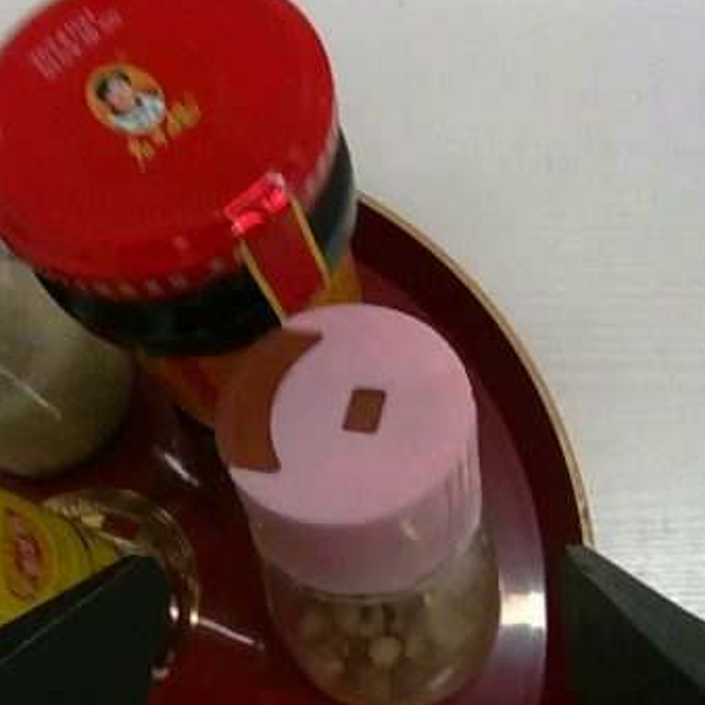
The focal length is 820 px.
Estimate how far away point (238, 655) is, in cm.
24.4
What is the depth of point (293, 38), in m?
0.140
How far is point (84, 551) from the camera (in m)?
0.192
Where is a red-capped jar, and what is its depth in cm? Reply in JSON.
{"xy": [157, 155], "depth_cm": 13.5}
